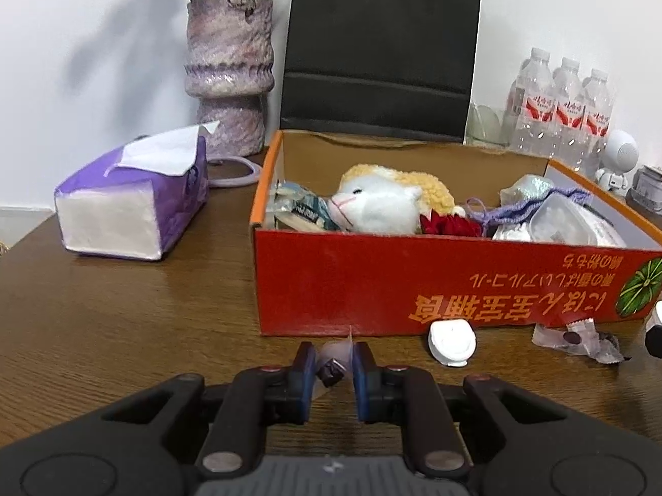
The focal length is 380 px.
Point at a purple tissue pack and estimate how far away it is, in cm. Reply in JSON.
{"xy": [129, 205], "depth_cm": 24.9}
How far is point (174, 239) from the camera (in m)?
0.30
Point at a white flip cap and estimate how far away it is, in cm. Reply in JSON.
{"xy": [451, 339], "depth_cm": 20.6}
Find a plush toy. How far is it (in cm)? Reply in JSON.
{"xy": [368, 202], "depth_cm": 24.7}
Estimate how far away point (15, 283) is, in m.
0.23
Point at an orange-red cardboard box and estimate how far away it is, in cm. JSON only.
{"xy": [332, 282], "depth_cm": 19.7}
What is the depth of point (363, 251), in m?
0.19
